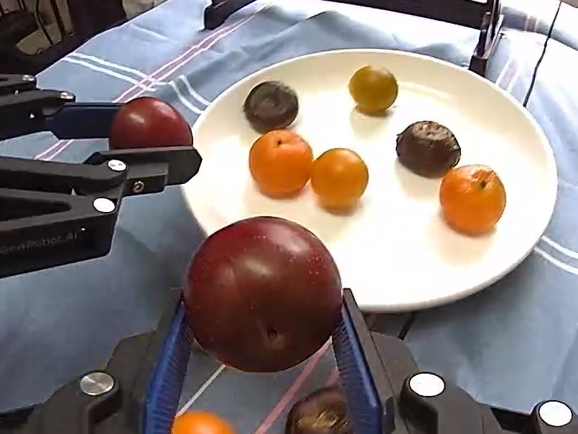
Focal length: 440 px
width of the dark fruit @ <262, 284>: 0.039 metres.
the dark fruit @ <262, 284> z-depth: 0.098 metres.
